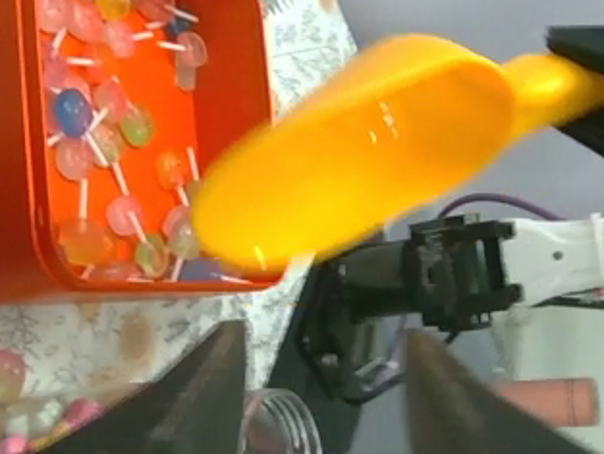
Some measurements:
Relative to the camera, the surface at (550,10) sits at a depth of 0.73 m.
The distance between the camera and the surface at (45,47) comes out to 0.37 m.
The distance from the surface at (278,49) to the surface at (550,10) is 0.30 m.
From where the picture was taken, the surface at (276,449) is about 0.28 m away.
Seen from the camera, the surface at (278,49) lies at a depth of 0.60 m.
Measured from the camera, the surface at (170,2) is 0.45 m away.
